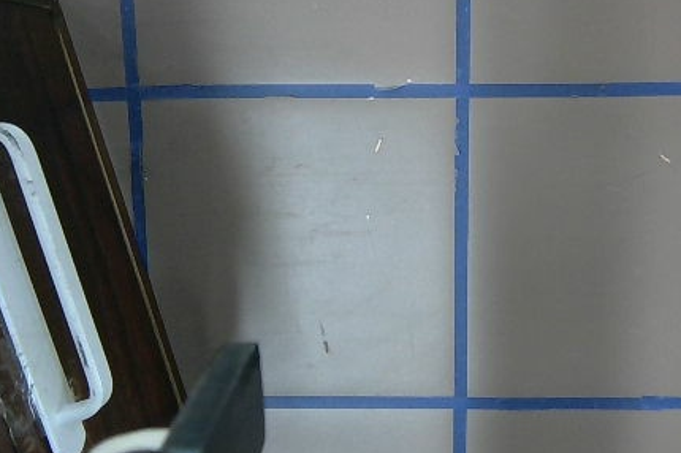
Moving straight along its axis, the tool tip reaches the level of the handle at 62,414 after 205 millimeters.
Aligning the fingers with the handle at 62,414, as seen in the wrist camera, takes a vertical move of 132 millimeters down.
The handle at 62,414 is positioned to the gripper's left.
